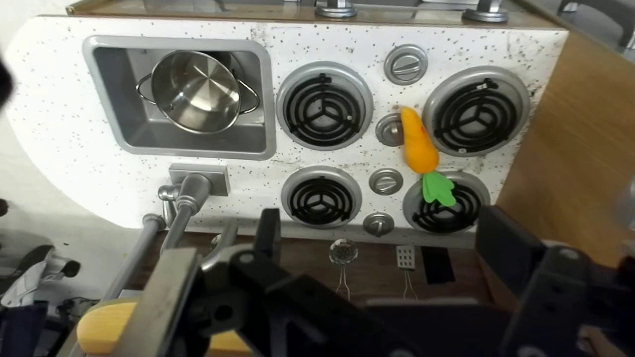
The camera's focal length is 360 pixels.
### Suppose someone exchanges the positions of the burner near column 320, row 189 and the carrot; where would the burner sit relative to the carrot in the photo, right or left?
right

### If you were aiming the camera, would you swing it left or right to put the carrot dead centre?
right

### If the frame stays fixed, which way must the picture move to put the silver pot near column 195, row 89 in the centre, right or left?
right

